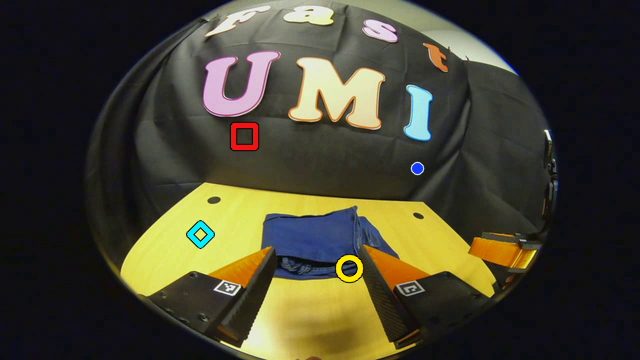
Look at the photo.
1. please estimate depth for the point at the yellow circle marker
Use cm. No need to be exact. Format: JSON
{"value_cm": 30}
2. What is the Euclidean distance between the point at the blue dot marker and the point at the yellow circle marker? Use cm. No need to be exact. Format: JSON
{"value_cm": 55}
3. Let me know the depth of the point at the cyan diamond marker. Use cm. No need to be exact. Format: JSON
{"value_cm": 33}
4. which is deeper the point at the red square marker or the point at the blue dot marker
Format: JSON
{"value": "point at the blue dot marker"}
